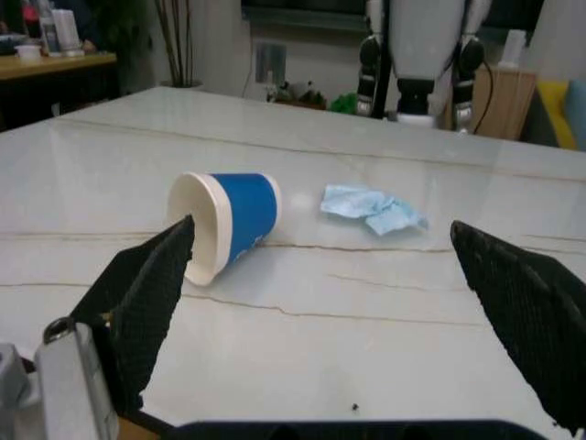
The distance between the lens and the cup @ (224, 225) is 0.28 m.
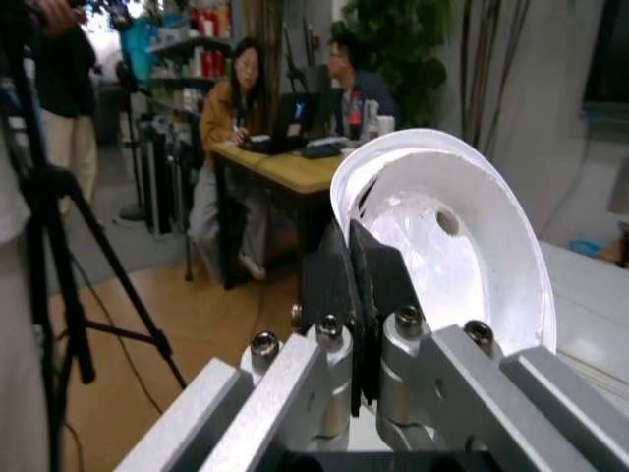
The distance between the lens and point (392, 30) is 2.34 m.
